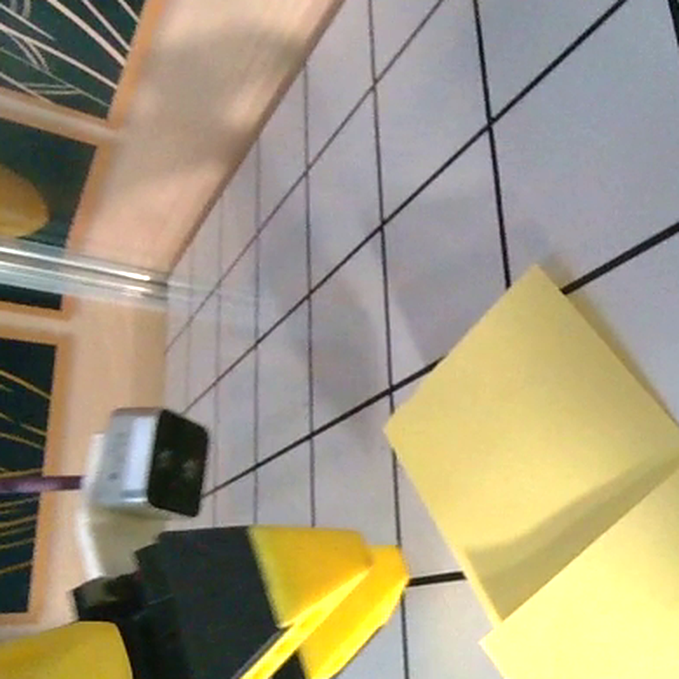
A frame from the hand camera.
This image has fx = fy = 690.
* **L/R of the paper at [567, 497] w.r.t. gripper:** right
